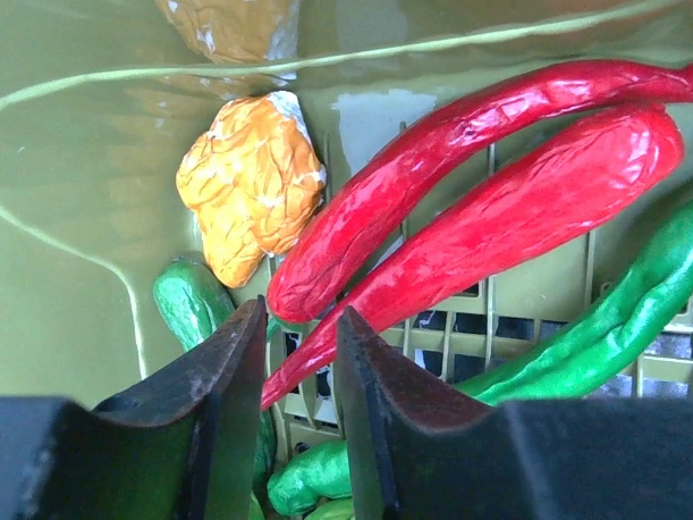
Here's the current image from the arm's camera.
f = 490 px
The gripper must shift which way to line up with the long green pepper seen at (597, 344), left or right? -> Right
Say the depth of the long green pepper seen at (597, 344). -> 13.9 cm
